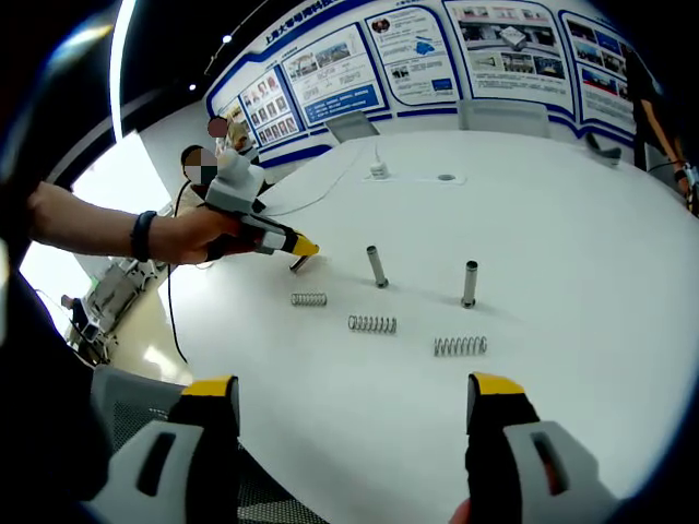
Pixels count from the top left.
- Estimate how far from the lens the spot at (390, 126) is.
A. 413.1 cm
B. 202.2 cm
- B.
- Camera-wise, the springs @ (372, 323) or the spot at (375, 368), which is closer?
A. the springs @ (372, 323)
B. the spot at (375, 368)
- B.
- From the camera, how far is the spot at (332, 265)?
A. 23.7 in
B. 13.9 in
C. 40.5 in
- B.
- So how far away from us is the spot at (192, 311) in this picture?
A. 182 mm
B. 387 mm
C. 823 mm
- B.
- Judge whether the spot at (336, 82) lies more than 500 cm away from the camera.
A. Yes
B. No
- B.
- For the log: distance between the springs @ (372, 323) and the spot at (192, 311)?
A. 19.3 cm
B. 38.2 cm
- B.
